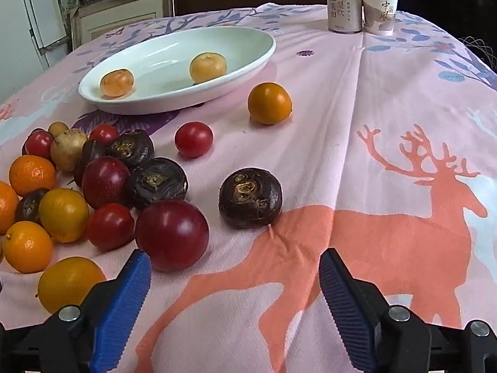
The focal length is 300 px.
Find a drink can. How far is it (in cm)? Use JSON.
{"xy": [344, 6], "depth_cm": 43.7}
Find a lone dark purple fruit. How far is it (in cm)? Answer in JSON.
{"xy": [250, 197], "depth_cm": 17.4}
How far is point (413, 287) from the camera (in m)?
0.129
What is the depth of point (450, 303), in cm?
11.5
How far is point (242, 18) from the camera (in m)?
0.590
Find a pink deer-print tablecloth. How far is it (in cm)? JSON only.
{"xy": [405, 161], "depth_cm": 20.2}
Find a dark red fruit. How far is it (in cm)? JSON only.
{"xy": [171, 227], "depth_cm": 14.9}
